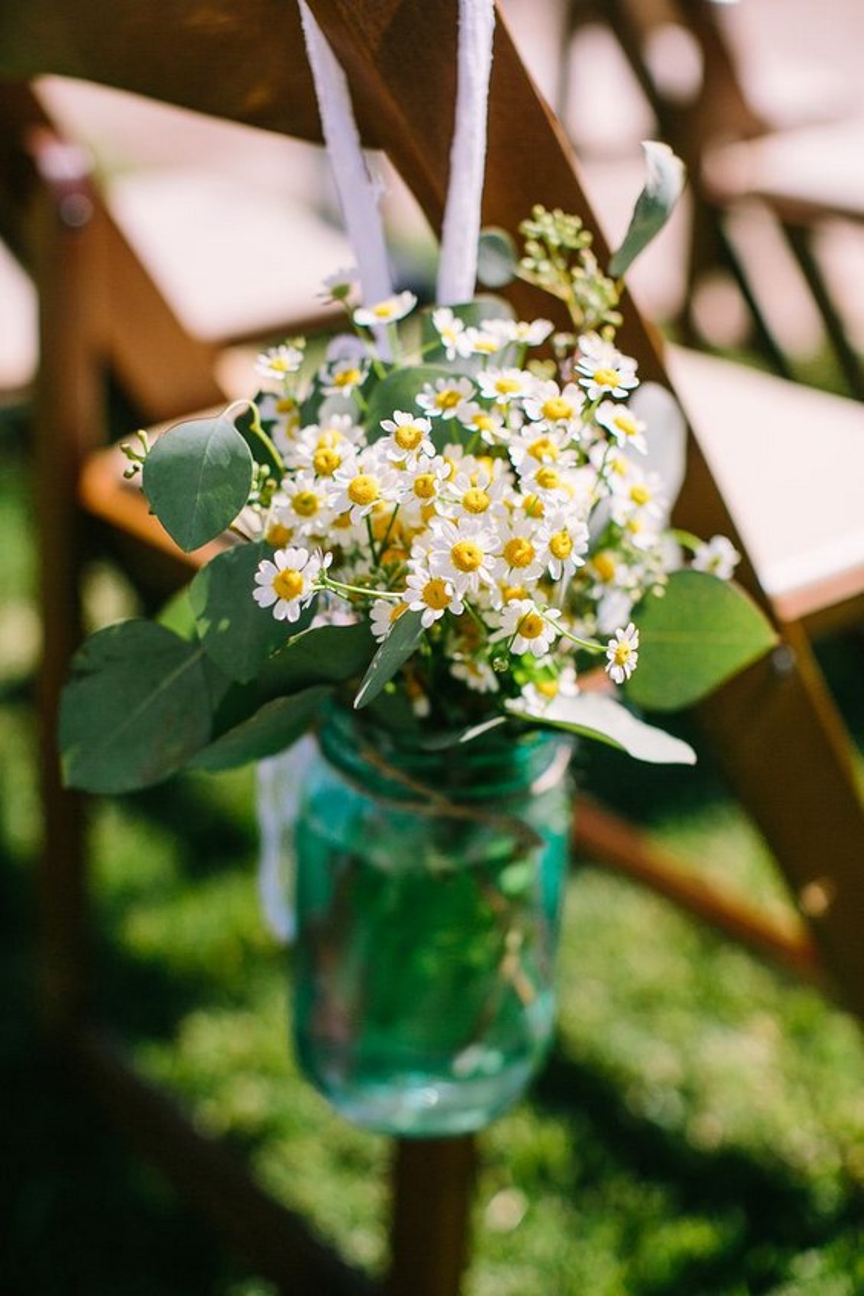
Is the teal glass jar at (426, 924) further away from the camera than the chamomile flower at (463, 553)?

Yes.

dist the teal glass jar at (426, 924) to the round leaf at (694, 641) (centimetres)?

About 13.0 centimeters.

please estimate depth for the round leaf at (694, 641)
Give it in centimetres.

About 66.8 centimeters.

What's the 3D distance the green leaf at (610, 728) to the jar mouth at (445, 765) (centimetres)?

About 5.8 centimeters.

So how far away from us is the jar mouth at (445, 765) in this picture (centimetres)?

About 66.3 centimeters.

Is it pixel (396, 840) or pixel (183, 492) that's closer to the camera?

Pixel (183, 492).

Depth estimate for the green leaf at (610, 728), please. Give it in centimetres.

About 63.5 centimeters.

